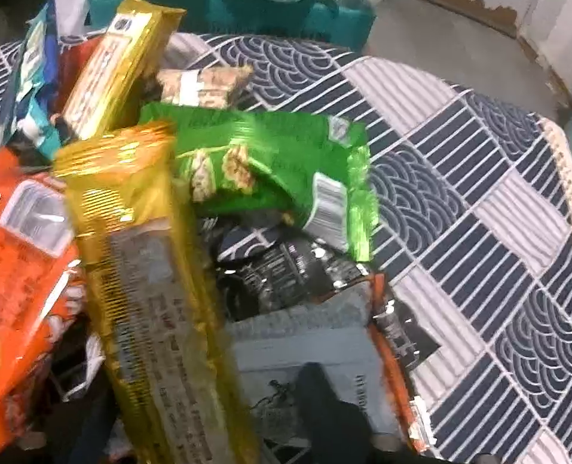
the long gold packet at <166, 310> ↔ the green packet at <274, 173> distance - 3.5 inches
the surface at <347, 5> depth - 14.5 inches
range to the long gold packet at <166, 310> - 3.4 inches
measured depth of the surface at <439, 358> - 7.8 inches
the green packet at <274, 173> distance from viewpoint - 6.3 inches
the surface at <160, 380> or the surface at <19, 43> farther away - the surface at <19, 43>
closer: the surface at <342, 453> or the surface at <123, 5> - the surface at <342, 453>
